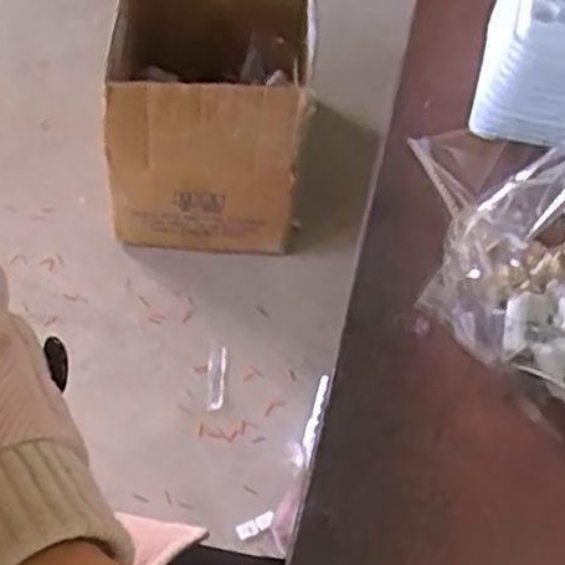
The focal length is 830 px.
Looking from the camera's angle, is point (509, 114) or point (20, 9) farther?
point (20, 9)

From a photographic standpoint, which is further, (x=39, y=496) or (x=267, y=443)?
(x=267, y=443)

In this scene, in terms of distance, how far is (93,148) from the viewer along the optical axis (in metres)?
1.43

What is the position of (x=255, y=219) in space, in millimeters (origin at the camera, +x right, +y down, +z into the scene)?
(-44, -89, 1259)

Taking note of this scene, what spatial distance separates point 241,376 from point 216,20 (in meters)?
0.59

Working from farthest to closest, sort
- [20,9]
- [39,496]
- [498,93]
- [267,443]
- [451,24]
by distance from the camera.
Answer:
[20,9], [267,443], [451,24], [498,93], [39,496]

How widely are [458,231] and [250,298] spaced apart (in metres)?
0.95

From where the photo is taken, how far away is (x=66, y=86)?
1.52 metres

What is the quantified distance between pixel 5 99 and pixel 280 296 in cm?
65.6

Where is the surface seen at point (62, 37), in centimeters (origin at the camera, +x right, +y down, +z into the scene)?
(-40.6, -44.2, 156.9)

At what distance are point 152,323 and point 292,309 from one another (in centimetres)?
21.4

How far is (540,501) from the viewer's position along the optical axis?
382 mm

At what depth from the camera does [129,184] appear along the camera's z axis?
1225mm

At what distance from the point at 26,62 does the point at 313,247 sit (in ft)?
2.15

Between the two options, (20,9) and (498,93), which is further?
(20,9)

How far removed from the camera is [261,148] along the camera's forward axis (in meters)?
1.15

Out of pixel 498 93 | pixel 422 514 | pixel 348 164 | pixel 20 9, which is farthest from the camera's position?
pixel 20 9

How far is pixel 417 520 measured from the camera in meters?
0.37

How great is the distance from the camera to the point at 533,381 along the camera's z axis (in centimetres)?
40.5

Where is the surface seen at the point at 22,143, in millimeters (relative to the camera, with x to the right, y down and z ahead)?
(-462, -246, 1484)

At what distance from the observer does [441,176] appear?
1.583ft

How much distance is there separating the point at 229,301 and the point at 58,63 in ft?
1.92

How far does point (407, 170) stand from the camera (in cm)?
49.3
